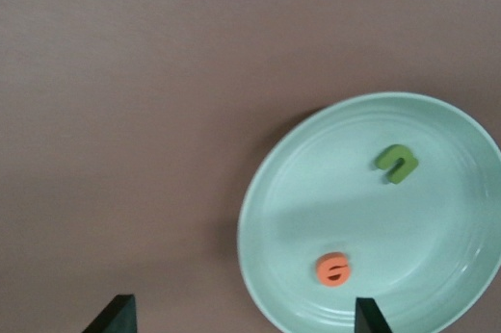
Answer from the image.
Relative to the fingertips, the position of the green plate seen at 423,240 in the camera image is higher.
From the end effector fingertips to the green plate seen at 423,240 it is 7.1 inches.
